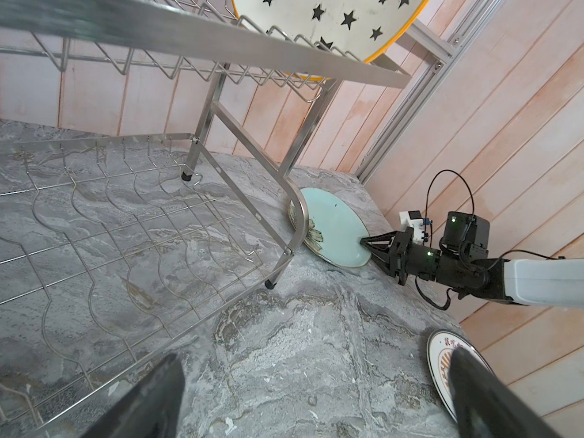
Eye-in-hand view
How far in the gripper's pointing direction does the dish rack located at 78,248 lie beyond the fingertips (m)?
About 0.218 m, forward only.
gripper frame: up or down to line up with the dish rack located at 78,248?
Move down.
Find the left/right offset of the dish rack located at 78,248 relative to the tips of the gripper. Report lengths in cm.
I'd say 27.5 cm left.
